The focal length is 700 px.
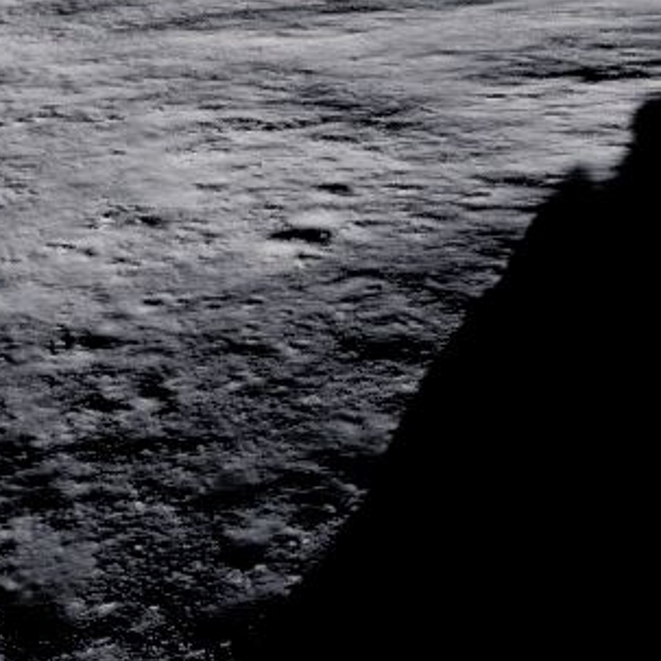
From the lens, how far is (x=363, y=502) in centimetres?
842

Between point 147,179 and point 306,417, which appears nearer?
point 306,417

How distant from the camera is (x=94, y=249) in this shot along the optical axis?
18.0m

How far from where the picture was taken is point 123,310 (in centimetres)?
1505

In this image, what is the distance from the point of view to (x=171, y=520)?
29.3 ft

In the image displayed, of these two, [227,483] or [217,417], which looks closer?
[227,483]

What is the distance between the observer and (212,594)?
761 cm

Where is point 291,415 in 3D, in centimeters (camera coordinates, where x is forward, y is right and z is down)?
(1060, -56, 128)

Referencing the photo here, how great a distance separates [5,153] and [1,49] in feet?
75.7

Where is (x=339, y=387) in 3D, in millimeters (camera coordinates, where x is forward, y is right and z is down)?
(11049, 163, 896)

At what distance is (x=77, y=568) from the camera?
28.0 ft

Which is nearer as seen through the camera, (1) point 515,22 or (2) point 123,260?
(2) point 123,260

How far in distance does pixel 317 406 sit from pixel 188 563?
10.7ft

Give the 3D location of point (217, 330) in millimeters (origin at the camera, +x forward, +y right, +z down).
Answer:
(13613, -2136, 0)

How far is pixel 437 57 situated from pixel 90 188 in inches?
682

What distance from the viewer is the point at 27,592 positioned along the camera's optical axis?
8354mm

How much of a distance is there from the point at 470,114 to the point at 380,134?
3380mm

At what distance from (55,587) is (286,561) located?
2.73 metres

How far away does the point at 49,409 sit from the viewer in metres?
12.2

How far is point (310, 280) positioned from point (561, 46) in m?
22.4

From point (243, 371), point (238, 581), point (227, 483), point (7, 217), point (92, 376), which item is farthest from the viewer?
point (7, 217)

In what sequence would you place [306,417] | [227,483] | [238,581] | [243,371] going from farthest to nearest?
1. [243,371]
2. [306,417]
3. [227,483]
4. [238,581]

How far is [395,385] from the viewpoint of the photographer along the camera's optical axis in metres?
10.8
